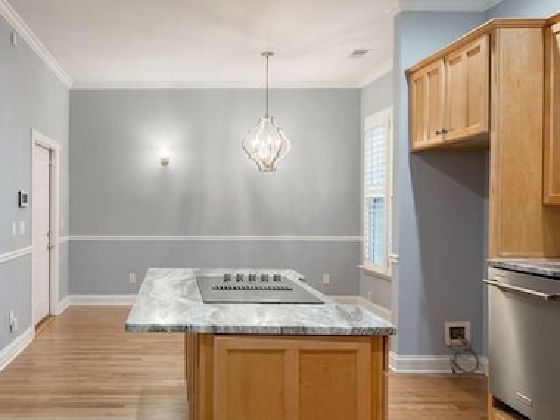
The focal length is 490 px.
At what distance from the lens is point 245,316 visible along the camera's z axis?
1.91 m

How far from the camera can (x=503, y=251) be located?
300cm

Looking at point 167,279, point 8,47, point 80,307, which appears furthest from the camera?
point 80,307

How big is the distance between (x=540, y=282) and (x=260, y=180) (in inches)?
164

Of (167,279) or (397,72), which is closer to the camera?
(167,279)

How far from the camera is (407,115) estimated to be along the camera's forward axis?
13.2 feet

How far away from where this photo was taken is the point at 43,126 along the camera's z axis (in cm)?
484

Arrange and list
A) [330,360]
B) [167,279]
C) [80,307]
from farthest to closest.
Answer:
[80,307]
[167,279]
[330,360]

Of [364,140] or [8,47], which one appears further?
[364,140]

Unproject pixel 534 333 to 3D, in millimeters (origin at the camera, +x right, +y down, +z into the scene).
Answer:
(1279, 633, 2665)

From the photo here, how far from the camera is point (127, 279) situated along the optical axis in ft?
20.3

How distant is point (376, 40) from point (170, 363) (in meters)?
3.57

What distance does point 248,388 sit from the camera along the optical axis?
1.81 metres

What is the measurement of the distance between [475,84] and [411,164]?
0.93m

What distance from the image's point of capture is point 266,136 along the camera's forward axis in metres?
5.26

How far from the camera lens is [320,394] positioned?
1842 mm

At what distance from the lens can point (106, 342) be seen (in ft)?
14.9

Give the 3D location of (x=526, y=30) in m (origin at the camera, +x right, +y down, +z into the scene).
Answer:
(1.41, -1.04, 3.01)

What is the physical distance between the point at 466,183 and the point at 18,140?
3.78 meters

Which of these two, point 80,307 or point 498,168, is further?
point 80,307

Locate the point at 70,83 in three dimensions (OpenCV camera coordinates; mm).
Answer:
(-2670, -1607, 5875)

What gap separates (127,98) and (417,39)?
3.72m

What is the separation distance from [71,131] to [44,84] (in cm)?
119
